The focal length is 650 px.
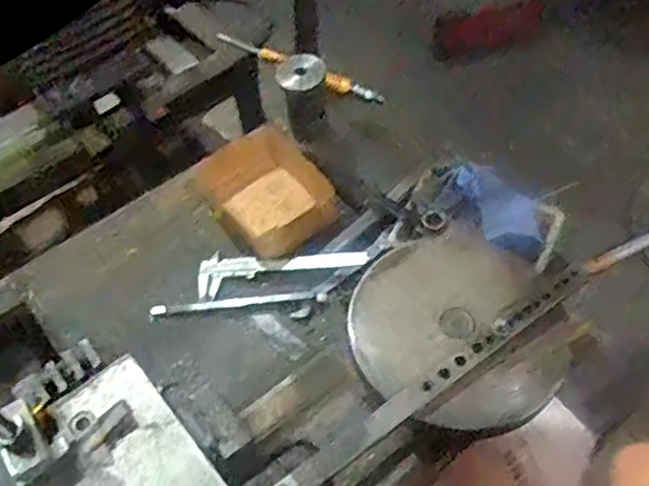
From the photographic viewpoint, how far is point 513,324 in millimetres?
549

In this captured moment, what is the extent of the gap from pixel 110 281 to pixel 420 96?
50.5cm

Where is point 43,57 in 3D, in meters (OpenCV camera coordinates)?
(-0.420, -0.278, 0.974)

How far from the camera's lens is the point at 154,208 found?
86.6 centimetres

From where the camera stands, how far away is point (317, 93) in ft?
2.977

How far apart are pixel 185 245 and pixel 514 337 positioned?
1.465 feet

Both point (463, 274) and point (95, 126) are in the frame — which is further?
point (95, 126)

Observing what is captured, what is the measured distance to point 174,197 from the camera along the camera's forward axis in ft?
2.859

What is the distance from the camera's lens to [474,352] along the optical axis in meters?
0.542

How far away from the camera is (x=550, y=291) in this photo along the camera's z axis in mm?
573

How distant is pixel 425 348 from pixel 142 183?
641 millimetres

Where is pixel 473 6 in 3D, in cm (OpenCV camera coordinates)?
(19.4, -30.8, 85.0)

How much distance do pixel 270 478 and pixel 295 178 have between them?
15.80 inches

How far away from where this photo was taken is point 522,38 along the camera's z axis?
2.772ft

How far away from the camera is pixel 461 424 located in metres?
0.528

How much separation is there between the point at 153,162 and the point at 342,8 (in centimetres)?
38.1

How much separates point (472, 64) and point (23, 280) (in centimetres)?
66.2

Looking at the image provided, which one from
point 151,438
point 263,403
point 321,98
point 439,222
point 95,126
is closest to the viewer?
point 151,438

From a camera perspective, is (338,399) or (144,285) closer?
(338,399)

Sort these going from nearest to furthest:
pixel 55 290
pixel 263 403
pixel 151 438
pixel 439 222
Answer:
pixel 151 438, pixel 263 403, pixel 439 222, pixel 55 290

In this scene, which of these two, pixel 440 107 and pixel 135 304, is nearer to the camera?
pixel 135 304

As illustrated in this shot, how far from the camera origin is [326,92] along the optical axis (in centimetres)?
92.1

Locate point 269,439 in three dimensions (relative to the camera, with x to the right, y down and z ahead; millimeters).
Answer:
(-47, 168, 559)
